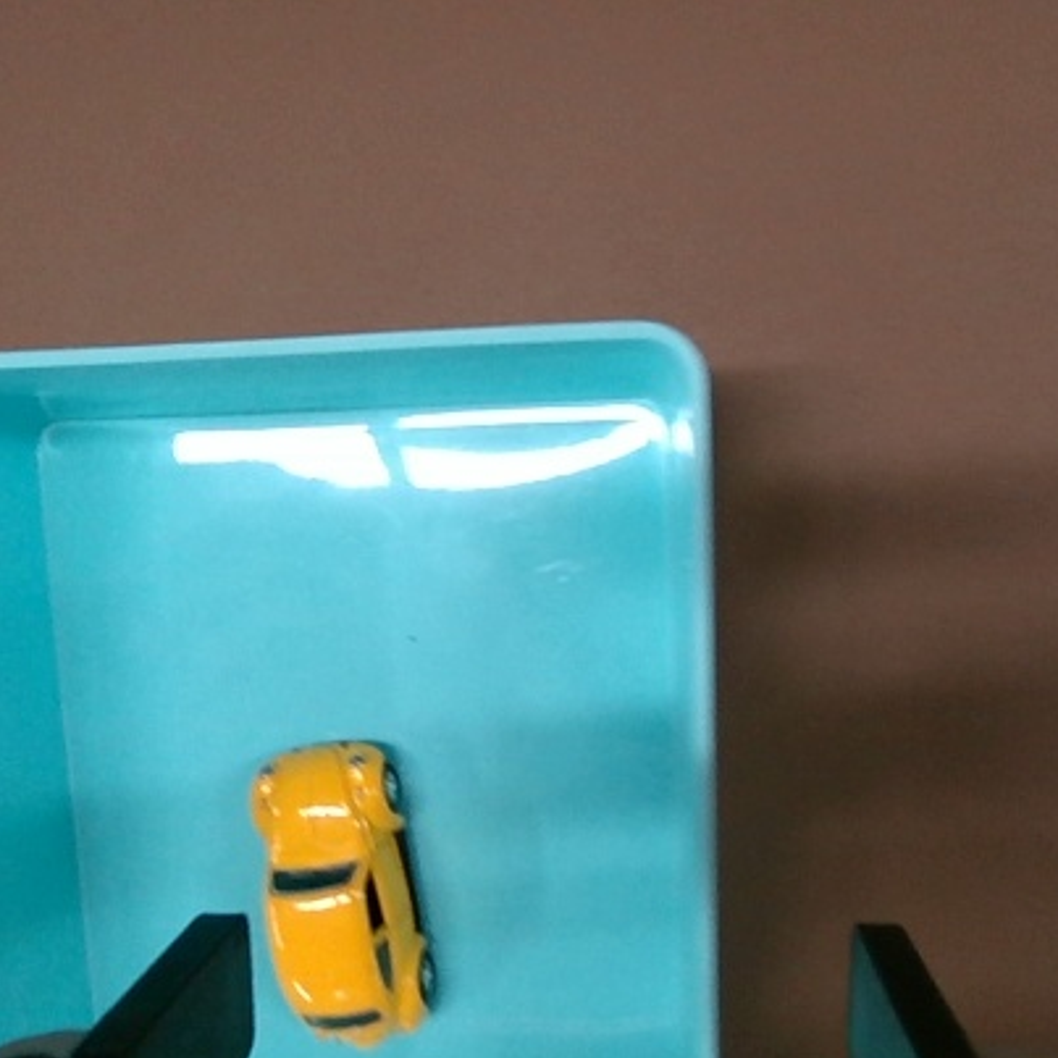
**Question:** Would a 10 centimeters slot accommodate the yellow beetle car widthwise?
**Answer:** yes

**Question:** How long is the yellow beetle car in reality? I need it in cm. No need to be exact. Just the number.
**Answer:** 10

